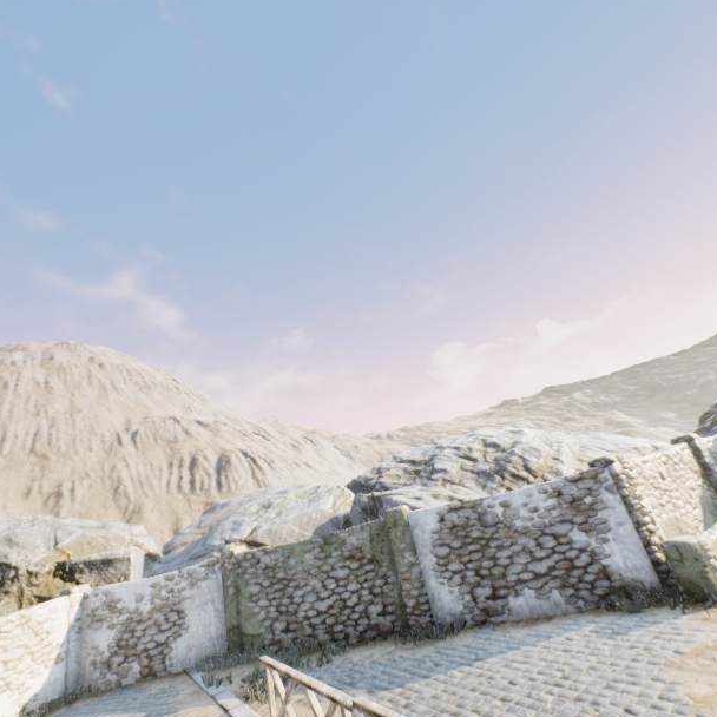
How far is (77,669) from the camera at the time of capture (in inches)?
497

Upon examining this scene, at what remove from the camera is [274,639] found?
11.8 meters

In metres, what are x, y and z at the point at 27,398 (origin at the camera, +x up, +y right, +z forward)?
(-5.57, -45.84, 51.74)

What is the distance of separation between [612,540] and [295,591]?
9119mm

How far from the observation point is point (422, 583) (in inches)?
418

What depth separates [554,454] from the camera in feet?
63.1

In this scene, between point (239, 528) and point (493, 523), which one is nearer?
point (493, 523)

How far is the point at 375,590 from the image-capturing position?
11.1 metres

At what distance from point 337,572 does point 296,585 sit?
1511 mm

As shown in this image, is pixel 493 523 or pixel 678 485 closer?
pixel 493 523

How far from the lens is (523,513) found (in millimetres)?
10285

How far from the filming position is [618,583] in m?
9.17

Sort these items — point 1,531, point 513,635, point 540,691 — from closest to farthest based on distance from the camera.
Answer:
point 540,691, point 513,635, point 1,531

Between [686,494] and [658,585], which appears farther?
[686,494]

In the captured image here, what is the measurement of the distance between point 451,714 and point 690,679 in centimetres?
364

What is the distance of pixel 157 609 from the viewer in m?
13.0

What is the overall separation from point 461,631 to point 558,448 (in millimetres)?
13130

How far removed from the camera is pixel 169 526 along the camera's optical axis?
33991mm

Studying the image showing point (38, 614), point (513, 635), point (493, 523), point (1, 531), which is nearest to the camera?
point (513, 635)

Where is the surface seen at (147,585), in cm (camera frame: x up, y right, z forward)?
(-808, -747, 1336)

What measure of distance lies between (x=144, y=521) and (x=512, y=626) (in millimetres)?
34985

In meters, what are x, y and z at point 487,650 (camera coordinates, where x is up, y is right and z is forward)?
(-6.42, 2.83, 8.37)

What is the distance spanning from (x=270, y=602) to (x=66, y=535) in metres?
11.0
